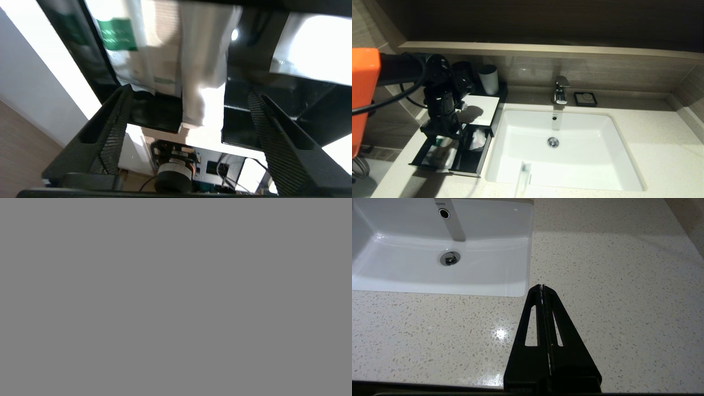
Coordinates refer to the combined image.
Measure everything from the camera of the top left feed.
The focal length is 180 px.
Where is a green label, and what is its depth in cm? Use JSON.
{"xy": [116, 34], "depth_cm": 13.5}
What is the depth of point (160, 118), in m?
0.191
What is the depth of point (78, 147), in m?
0.074
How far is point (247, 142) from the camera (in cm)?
17.6
